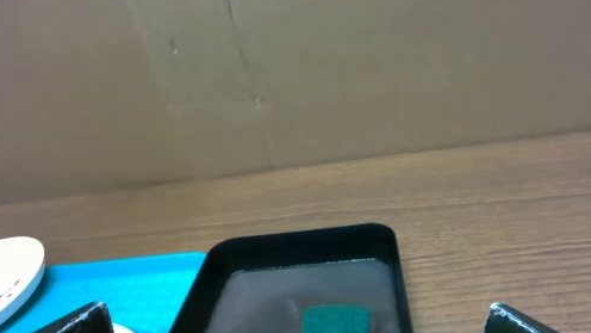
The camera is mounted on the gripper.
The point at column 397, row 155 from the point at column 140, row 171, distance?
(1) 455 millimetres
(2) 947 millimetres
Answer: (1) 455 millimetres
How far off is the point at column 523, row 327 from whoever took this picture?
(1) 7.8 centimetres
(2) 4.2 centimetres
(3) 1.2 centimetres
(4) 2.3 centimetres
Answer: (1) 7.8 centimetres
